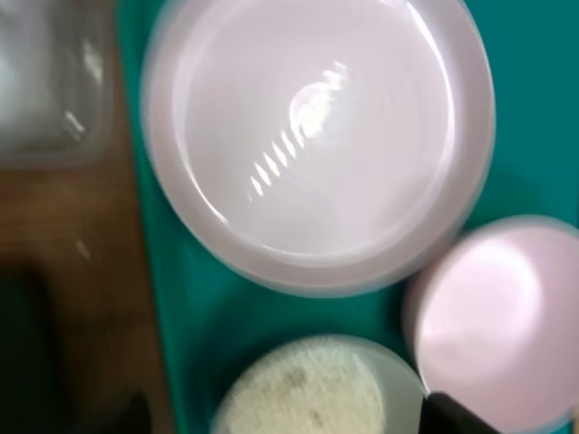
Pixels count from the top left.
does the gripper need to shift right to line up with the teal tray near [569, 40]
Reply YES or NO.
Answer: YES
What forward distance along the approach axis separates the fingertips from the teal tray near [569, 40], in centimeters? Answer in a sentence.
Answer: Along the gripper's pointing direction, the teal tray near [569, 40] lies ahead of the fingertips by 23.4 centimeters.
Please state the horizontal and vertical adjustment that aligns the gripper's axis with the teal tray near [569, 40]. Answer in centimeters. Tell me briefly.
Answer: It's 17.3 centimeters right and 6.3 centimeters up.
